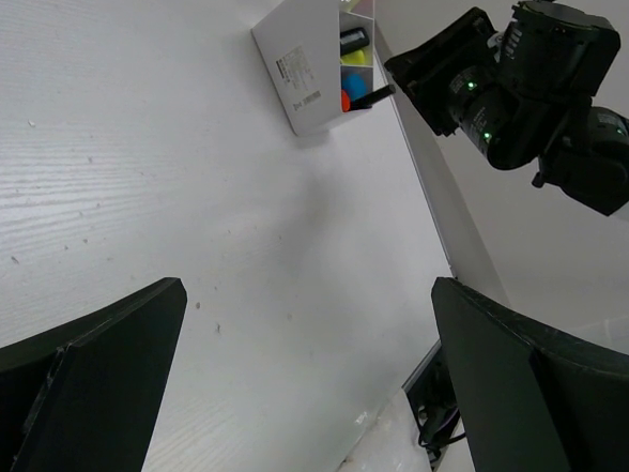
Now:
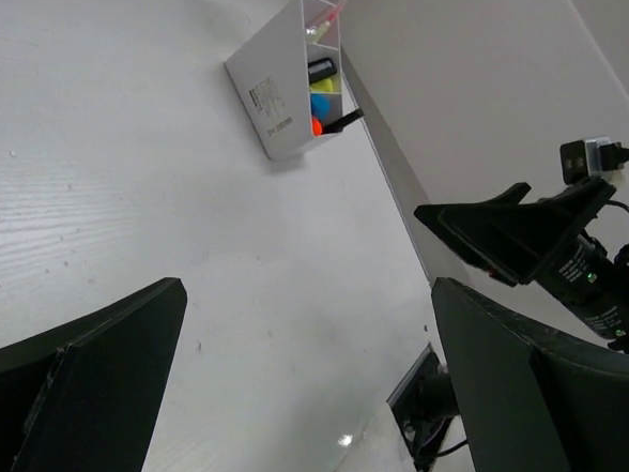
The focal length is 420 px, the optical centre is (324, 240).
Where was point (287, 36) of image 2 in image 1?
[319, 4]
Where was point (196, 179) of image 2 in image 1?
[219, 154]
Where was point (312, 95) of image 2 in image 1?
[343, 68]
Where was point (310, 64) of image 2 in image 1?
[342, 34]
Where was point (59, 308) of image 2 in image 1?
[78, 286]
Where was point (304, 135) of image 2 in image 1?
[332, 111]
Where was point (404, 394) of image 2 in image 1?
[420, 380]
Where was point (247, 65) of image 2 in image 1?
[275, 34]
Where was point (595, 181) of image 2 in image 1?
moved
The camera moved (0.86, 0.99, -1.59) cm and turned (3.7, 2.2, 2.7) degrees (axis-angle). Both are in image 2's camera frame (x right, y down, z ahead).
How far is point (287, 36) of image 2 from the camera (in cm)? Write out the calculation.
In image 1: (319, 4)
Lens distortion: small
Corrected for the turn = (319, 4) rotated by (-3.7, -2.2, -2.7) degrees = (293, 39)
Parallax in x = 293 - 287 = 6 px, too small to triangulate
Estimated depth ≈ 47.2 cm
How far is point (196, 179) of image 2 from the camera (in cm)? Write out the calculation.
In image 1: (219, 154)
Lens distortion: small
Corrected for the turn = (219, 154) rotated by (-3.7, -2.2, -2.7) degrees = (200, 187)
Parallax in y = 187 - 179 = 8 px, too small to triangulate
Estimated depth ≈ 42.2 cm
